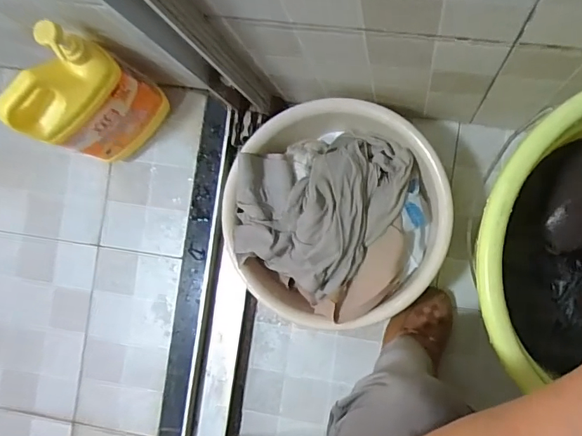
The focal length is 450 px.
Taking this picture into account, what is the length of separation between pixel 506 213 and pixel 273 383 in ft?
1.707

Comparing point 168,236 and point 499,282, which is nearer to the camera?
point 499,282

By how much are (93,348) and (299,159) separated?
48.7 centimetres

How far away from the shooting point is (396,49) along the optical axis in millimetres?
492

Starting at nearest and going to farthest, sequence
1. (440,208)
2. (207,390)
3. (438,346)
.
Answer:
(440,208), (438,346), (207,390)

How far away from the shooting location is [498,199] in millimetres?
392

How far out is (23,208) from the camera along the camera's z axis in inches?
34.47

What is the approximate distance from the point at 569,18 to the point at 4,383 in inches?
40.03

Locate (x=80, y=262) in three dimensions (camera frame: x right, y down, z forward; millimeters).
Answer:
(-393, 87, 917)

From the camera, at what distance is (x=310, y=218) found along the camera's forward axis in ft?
2.011

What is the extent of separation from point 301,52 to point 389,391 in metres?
0.407

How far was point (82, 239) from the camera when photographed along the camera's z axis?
2.726 ft

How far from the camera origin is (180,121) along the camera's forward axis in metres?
0.810

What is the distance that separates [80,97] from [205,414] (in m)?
0.506

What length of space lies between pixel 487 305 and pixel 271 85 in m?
0.447

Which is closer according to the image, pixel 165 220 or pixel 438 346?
pixel 438 346

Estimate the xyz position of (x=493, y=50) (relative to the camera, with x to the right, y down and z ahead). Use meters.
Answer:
(0.210, -0.174, 0.450)

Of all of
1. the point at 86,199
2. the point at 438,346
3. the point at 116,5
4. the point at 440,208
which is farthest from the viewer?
the point at 86,199

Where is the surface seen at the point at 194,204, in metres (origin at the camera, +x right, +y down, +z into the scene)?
(-0.156, -0.022, 0.780)

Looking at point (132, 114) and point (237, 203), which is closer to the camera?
point (237, 203)

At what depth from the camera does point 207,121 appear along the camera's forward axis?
79.2 cm

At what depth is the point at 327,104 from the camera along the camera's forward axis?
614 millimetres

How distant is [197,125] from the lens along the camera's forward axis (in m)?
0.798
